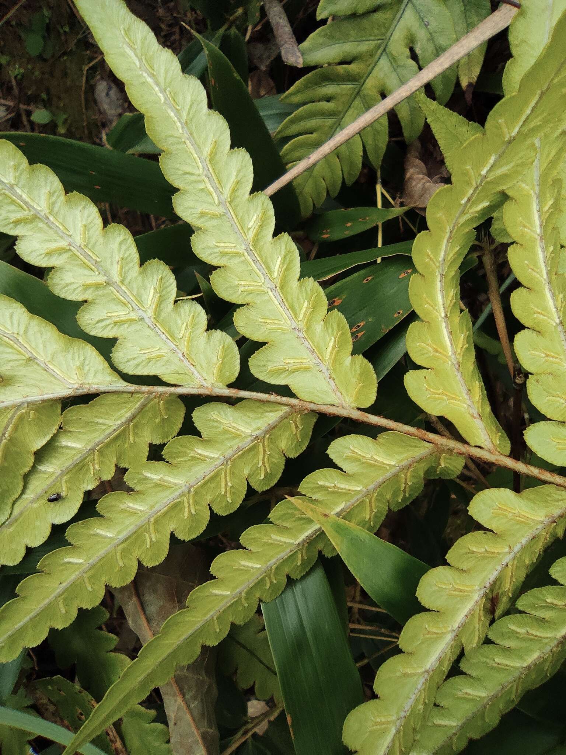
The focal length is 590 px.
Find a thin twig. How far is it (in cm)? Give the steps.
Position in the image: (403, 91)
Endpoints: (267, 193), (514, 7)
Span in pixels = √((514 - 267)² + (193 - 7)²) = 309 px
Actual span ≈ 8.0 cm
Distance = focal length · actual span / span in pixels = 590 · 8.0 / 309 = 15.3 cm
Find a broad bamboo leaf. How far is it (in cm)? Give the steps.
Position in the image: (373, 563)
Endpoints: (292, 498), (422, 608)
Span in pixels = √((422 - 292)² + (608 - 498)²) = 170 px
Actual span ≈ 3.8 cm
Distance = focal length · actual span / span in pixels = 590 · 3.8 / 170 = 13.2 cm
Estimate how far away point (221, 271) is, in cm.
12.5
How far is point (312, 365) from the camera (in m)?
0.129
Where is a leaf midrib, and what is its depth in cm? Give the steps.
Position in the image: (238, 226)
Endpoints: (123, 30), (343, 404)
Span in pixels = √((343 - 123)² + (404 - 30)²) = 434 px
Actual span ≈ 9.1 cm
Distance = focal length · actual span / span in pixels = 590 · 9.1 / 434 = 12.4 cm
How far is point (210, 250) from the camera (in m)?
0.124
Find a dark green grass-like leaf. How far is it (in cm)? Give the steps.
Position in the image: (250, 131)
Endpoints: (197, 35), (295, 223)
Span in pixels = √((295 - 197)² + (223 - 35)²) = 212 px
Actual span ≈ 5.7 cm
Distance = focal length · actual span / span in pixels = 590 · 5.7 / 212 = 15.9 cm
